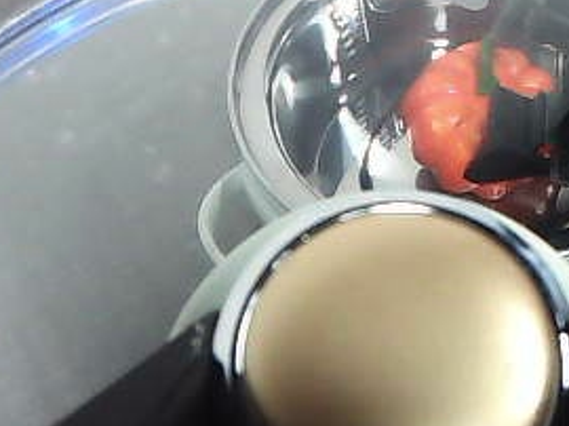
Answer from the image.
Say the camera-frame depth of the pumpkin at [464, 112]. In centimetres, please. approximately 22.8 cm
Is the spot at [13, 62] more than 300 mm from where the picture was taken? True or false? false
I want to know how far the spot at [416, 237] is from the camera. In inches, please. approximately 4.5 in
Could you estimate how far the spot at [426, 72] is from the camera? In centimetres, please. approximately 22.4 cm
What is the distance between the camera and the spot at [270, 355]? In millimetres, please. approximately 110 mm
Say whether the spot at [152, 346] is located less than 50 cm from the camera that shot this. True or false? true
